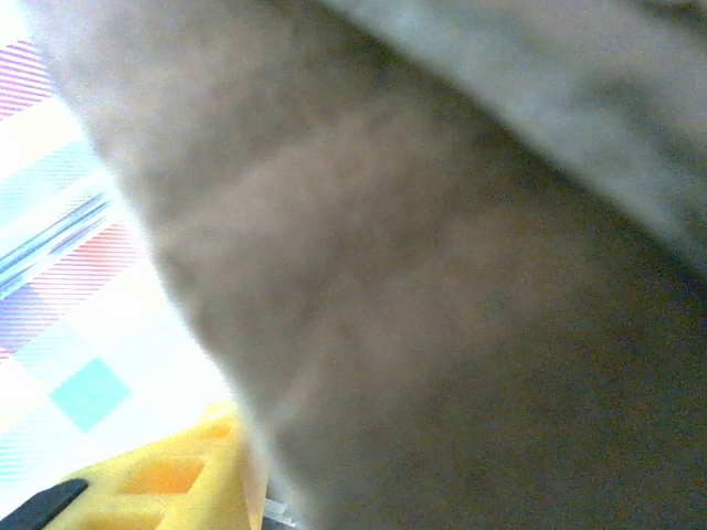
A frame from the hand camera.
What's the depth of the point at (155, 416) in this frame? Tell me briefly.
The point at (155, 416) is at a depth of 69.3 cm.
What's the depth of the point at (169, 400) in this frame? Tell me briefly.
The point at (169, 400) is at a depth of 70.6 cm.
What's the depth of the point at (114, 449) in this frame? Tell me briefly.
The point at (114, 449) is at a depth of 66.4 cm.
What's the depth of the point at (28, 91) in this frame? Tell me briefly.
The point at (28, 91) is at a depth of 52.8 cm.
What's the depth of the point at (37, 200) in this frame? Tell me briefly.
The point at (37, 200) is at a depth of 66.8 cm.
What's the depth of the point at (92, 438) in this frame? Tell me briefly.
The point at (92, 438) is at a depth of 66.3 cm.
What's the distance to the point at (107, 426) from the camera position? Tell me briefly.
From where the picture was taken, the point at (107, 426) is about 67.3 cm away.
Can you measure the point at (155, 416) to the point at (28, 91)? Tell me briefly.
The point at (155, 416) and the point at (28, 91) sit about 49.3 cm from each other.
